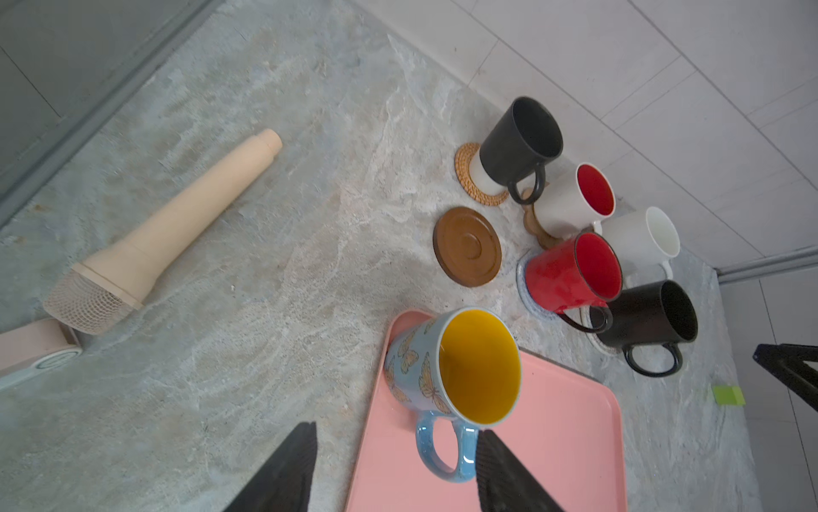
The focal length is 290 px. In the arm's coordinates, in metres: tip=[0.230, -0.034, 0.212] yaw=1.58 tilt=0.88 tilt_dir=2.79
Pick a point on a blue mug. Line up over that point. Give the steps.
Blue mug: pixel (452, 368)
Spot straight below the gripper: (306, 401)
Error right in the image ~ 0.149 m
Error up in the image ~ 0.028 m
Image right, in the arm's axes = (cos(yaw), sin(yaw)) = (cos(1.58), sin(1.58)) = (-0.009, 1.000)
Image up, in the arm's axes = (-sin(yaw), cos(yaw)) = (-1.000, -0.009)
Move = error right * image right + error up * image up = 0.149 * (-0.009, 1.000) + 0.028 * (-1.000, -0.009) = (-0.029, 0.149) m
New position = tip + move = (0.230, -0.034) + (-0.029, 0.149) = (0.201, 0.115) m
Length of the move = sqrt((-0.029)**2 + 0.149**2) = 0.152 m
Lined up already (within 0.02 m)? 0.152 >= 0.02, so no
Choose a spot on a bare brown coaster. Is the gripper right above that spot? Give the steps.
Bare brown coaster: pixel (468, 246)
Spot straight below the gripper: (306, 401)
Error right in the image ~ 0.204 m
Error up in the image ~ 0.183 m
Image right, in the arm's axes = (cos(yaw), sin(yaw)) = (cos(1.58), sin(1.58)) = (-0.009, 1.000)
Image up, in the arm's axes = (-sin(yaw), cos(yaw)) = (-1.000, -0.009)
Move = error right * image right + error up * image up = 0.204 * (-0.009, 1.000) + 0.183 * (-1.000, -0.009) = (-0.185, 0.202) m
New position = tip + move = (0.230, -0.034) + (-0.185, 0.202) = (0.045, 0.168) m
Length of the move = sqrt((-0.185)**2 + 0.202**2) = 0.274 m
Lined up (within 0.02 m)? 0.274 >= 0.02, so no
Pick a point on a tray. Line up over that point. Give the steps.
Tray: pixel (553, 443)
Spot straight below the gripper: (306, 401)
Error right in the image ~ 0.318 m
Error up in the image ~ -0.057 m
Image right, in the arm's axes = (cos(yaw), sin(yaw)) = (cos(1.58), sin(1.58)) = (-0.009, 1.000)
Image up, in the arm's axes = (-sin(yaw), cos(yaw)) = (-1.000, -0.009)
Move = error right * image right + error up * image up = 0.318 * (-0.009, 1.000) + (-0.057) * (-1.000, -0.009) = (0.054, 0.319) m
New position = tip + move = (0.230, -0.034) + (0.054, 0.319) = (0.284, 0.285) m
Length of the move = sqrt(0.054**2 + 0.319**2) = 0.324 m
Lined up already (within 0.02 m)? 0.324 >= 0.02, so no
